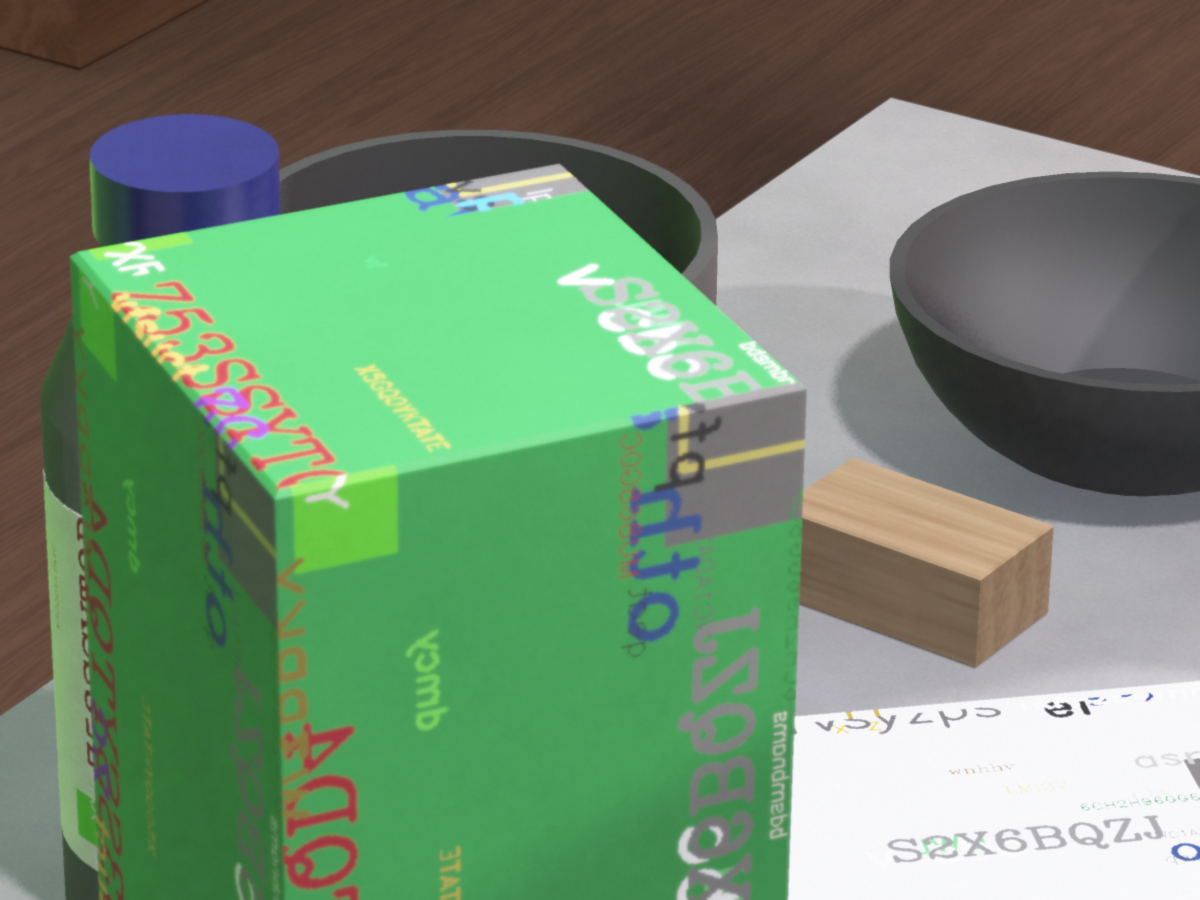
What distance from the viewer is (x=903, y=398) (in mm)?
982

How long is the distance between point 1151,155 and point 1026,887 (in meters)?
1.797

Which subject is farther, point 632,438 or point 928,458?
point 928,458

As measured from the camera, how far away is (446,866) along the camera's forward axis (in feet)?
1.823

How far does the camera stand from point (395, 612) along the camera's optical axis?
1.760 ft

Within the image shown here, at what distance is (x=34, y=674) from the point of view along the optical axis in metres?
2.062

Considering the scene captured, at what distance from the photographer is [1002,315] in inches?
38.71

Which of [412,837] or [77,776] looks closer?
[412,837]

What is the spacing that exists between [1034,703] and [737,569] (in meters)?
0.302

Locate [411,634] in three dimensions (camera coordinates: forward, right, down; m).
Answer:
(0.539, -0.022, 0.021)

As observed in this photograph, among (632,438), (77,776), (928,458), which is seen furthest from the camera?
(928,458)

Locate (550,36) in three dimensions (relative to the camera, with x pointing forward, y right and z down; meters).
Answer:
(2.699, -0.028, -0.237)

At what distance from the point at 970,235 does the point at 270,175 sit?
0.267 m

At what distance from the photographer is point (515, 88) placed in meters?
2.633

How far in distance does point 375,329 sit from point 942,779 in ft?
0.951

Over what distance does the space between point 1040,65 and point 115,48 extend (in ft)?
1.717

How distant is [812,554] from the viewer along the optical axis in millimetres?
898

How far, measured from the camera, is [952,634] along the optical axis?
34.81 inches

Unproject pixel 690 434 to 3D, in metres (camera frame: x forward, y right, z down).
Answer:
(0.544, 0.010, -0.002)

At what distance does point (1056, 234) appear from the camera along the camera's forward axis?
3.247 feet

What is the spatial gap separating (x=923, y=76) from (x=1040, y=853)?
6.146 feet

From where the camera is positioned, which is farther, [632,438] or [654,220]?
[654,220]

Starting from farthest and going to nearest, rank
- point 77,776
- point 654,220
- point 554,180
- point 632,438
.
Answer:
1. point 654,220
2. point 77,776
3. point 554,180
4. point 632,438
